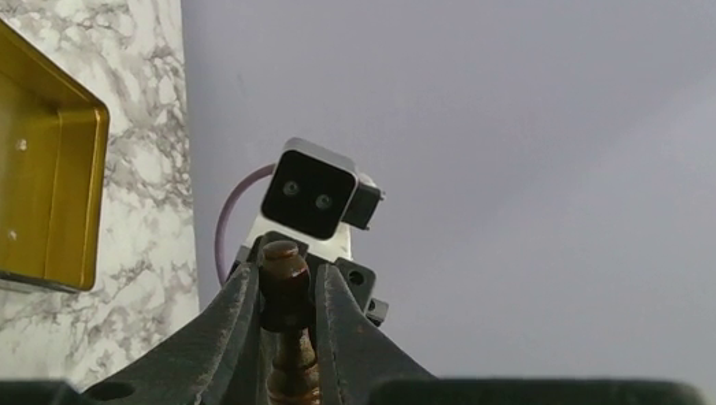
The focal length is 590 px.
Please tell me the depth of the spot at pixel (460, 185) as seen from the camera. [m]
Approx. 0.867 m
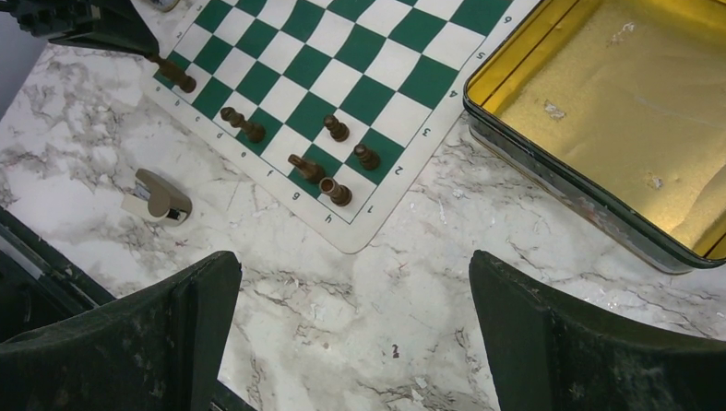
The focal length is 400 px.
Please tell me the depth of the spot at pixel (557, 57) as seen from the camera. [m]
Approx. 0.291 m
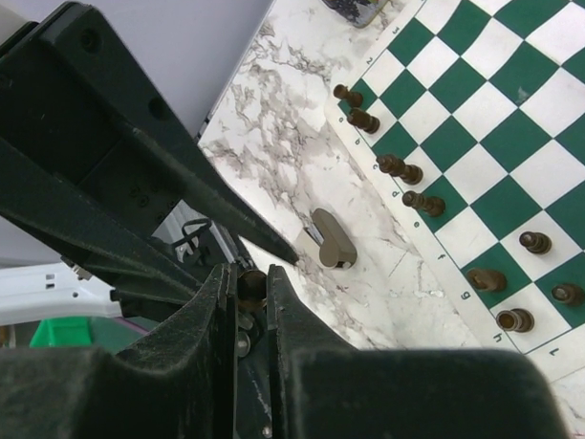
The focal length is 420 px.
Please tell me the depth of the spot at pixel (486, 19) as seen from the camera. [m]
Approx. 0.356 m
